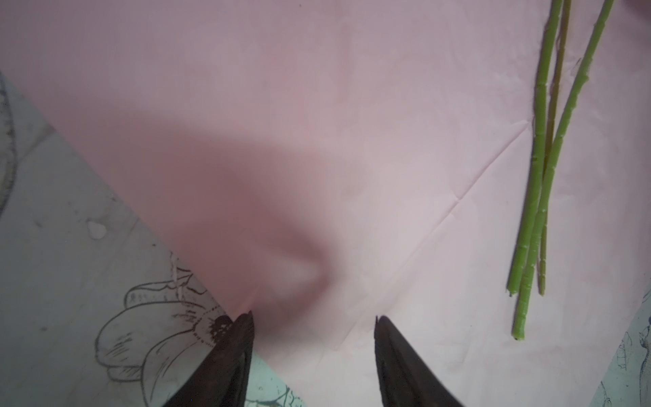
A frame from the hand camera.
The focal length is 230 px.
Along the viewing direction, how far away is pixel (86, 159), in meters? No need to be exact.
It's 0.08 meters away.
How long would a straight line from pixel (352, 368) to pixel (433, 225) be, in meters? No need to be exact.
I'd say 0.09 meters.
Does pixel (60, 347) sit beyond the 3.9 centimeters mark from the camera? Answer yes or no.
yes
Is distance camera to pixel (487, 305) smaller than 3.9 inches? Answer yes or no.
no
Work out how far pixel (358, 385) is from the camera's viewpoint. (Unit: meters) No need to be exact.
0.13 meters or so.
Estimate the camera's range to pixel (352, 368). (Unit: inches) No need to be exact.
Approximately 5 inches.
